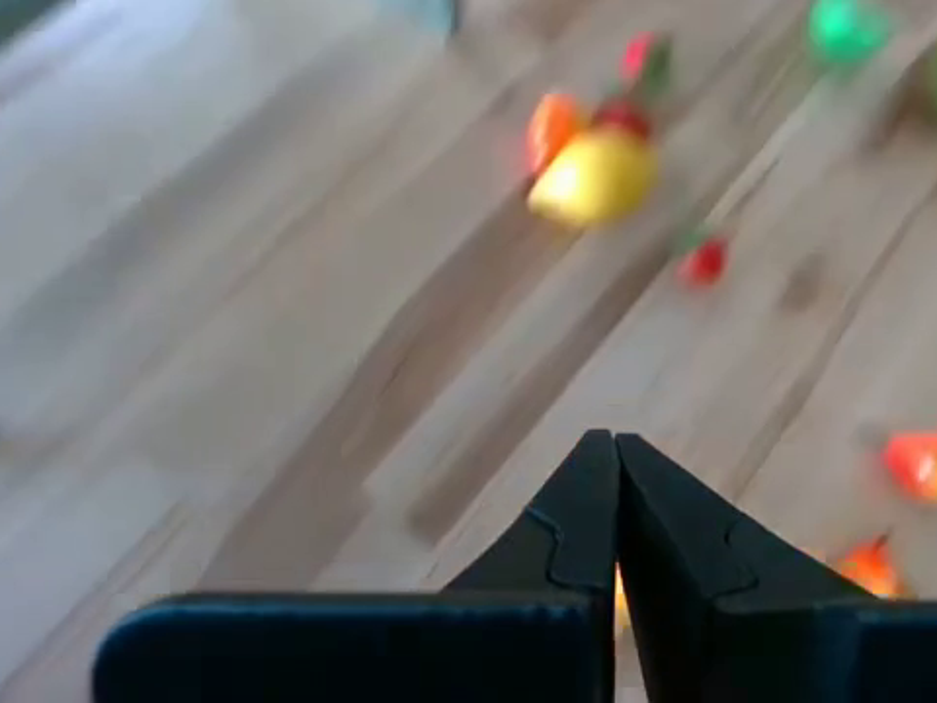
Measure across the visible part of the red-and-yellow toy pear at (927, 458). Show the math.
Physical size ≈ 3.2 cm
Opposite edges: (927, 432), (927, 500)
Size in pixels = 500 - 432 = 68 px
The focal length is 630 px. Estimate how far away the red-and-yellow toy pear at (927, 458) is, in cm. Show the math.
Depth = focal length × physical size / size in pixels = 630 × 3.2 / 68 = 29.6 cm
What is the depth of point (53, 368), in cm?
28.3
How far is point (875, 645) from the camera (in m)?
0.04
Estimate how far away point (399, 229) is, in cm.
32.2
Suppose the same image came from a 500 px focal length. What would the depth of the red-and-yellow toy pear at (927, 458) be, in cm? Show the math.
Depth = focal length × physical size / size in pixels = 500 × 3.2 / 68 = 23.5 cm
